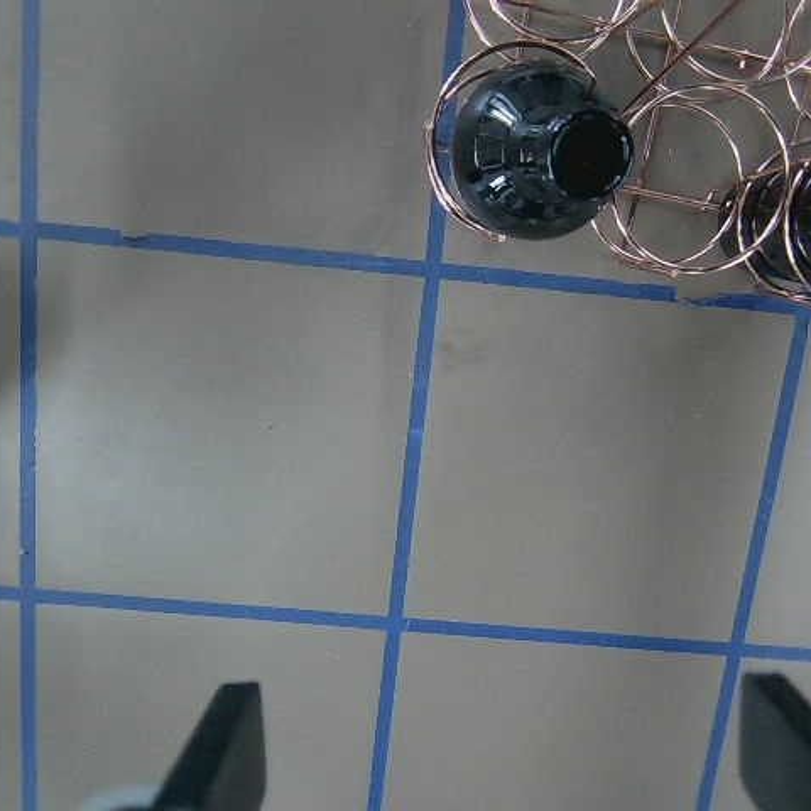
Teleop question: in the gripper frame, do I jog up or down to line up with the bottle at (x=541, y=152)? Up
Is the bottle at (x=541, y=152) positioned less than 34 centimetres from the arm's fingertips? Yes
